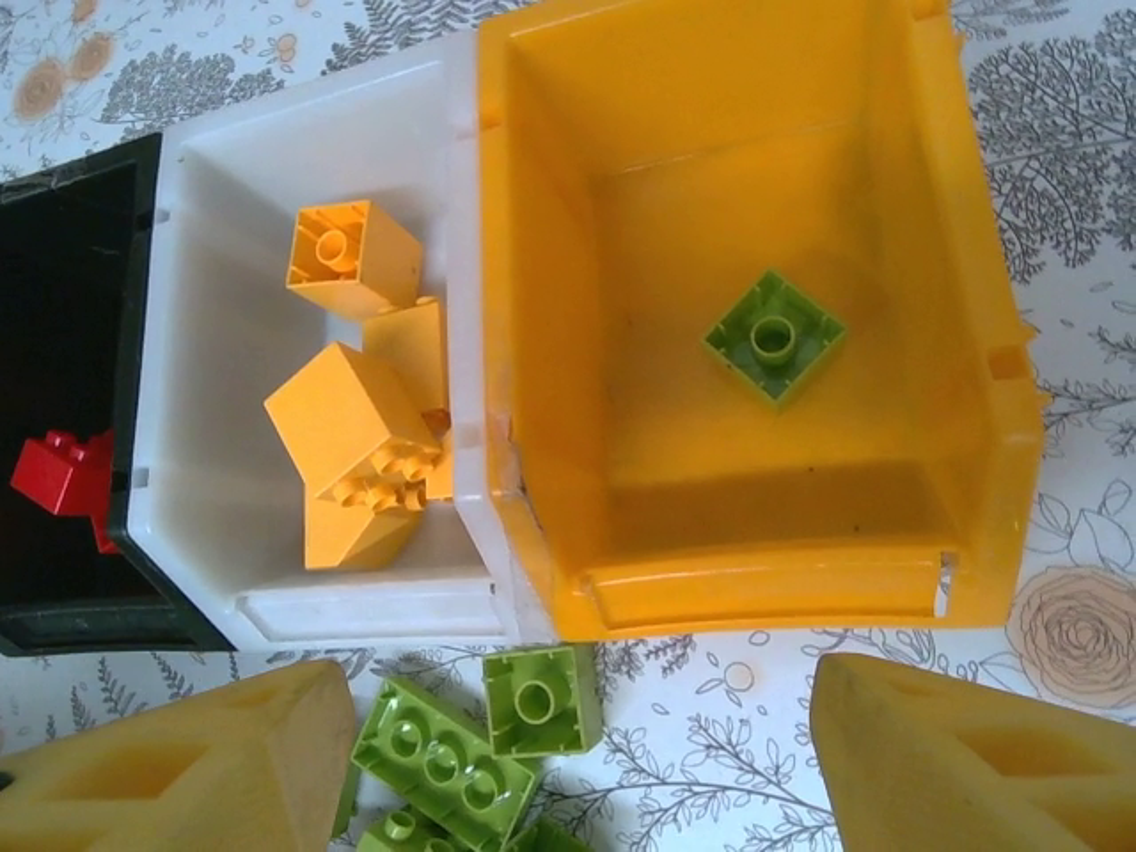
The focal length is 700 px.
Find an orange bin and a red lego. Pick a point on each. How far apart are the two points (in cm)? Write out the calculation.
Orange bin: pixel (680, 149), depth ≈ 24.8 cm
Red lego: pixel (61, 474), depth ≈ 25.3 cm
Offset in the image plane ≈ 25.6 cm
Depth offset = 25.3 - 24.8 = 0.5 cm
Distance = √(offset in the image plane² + depth offset²) = √(25.6² + 0.5²) = 25.6 cm
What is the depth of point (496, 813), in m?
0.226
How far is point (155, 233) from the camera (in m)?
0.230
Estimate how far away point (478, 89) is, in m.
0.197
